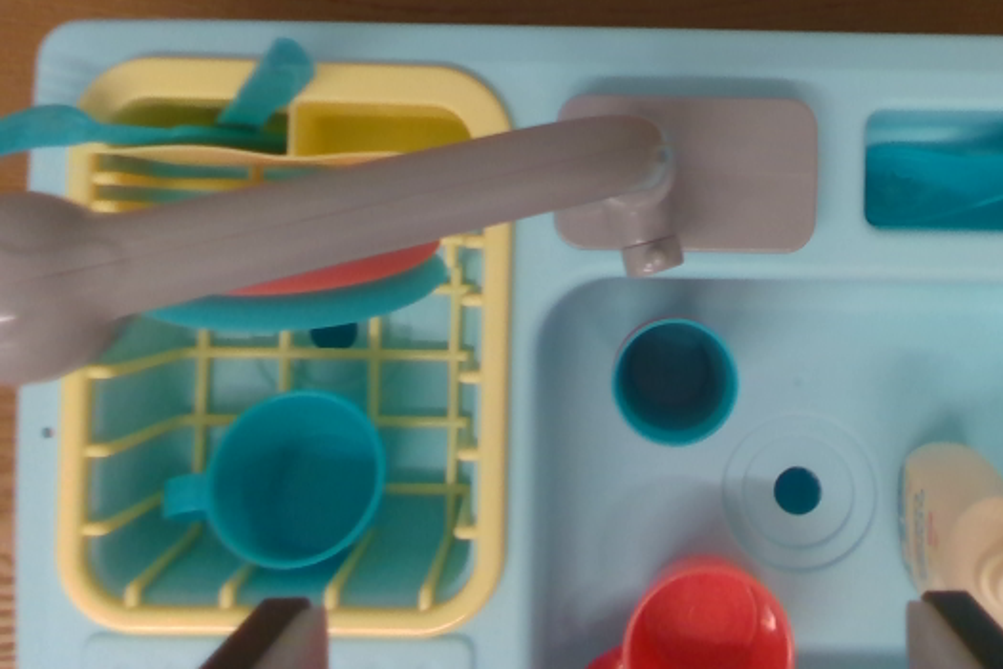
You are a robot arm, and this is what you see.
The mug @ (285, 482) to the faucet @ (344, 222), how far? Tell me briefly.
Estimated: 252 millimetres.
How wide must the gripper open to fit around the drain? Answer in a sentence.
I'd estimate 58 millimetres.
What's the z-distance of the drain from the camera? Tell me briefly.
446 millimetres.
Camera distance of the mug? Tell me briefly.
Looks like 435 millimetres.
In this picture, how far from the camera is the bowl? Tell me briefly.
About 441 millimetres.
